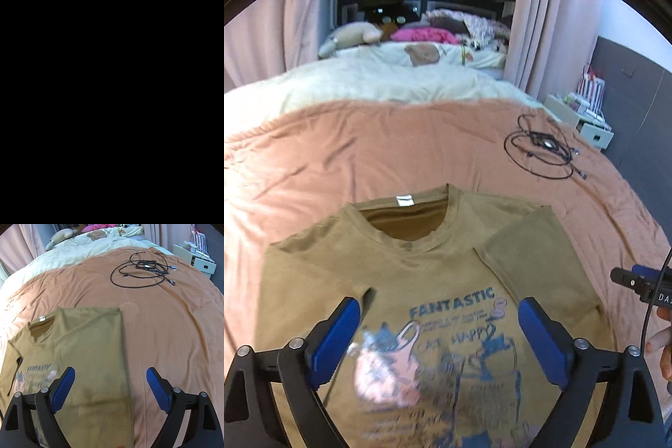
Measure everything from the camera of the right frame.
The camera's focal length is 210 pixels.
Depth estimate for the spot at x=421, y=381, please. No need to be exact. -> 0.19 metres
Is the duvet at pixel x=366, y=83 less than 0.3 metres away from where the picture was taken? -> Nope
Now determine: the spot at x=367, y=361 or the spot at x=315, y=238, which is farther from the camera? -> The spot at x=315, y=238
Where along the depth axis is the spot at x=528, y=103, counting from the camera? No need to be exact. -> 0.67 metres
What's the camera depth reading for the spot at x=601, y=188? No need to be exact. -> 0.48 metres
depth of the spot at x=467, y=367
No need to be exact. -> 0.20 metres
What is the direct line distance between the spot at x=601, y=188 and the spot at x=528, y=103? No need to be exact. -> 0.42 metres
